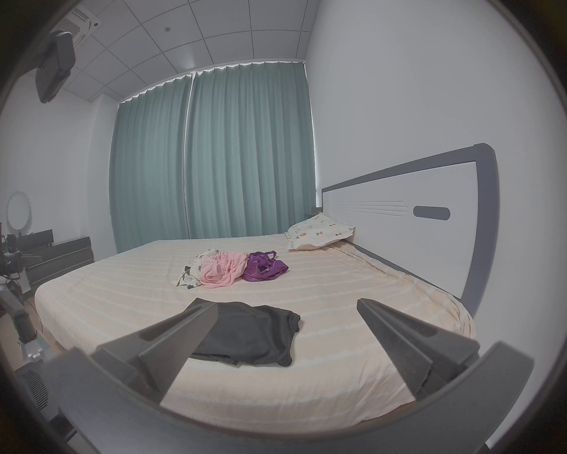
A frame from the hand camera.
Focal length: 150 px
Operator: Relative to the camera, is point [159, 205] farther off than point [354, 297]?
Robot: yes
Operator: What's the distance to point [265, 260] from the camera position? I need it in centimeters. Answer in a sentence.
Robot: Point [265, 260] sits about 68.6 centimetres away.
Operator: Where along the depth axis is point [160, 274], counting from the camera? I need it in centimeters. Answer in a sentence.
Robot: It's roughly 65.4 centimetres from the lens.
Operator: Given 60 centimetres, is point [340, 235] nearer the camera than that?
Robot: no
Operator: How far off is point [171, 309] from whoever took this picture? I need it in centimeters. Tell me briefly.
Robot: Roughly 40.1 centimetres from the viewpoint.
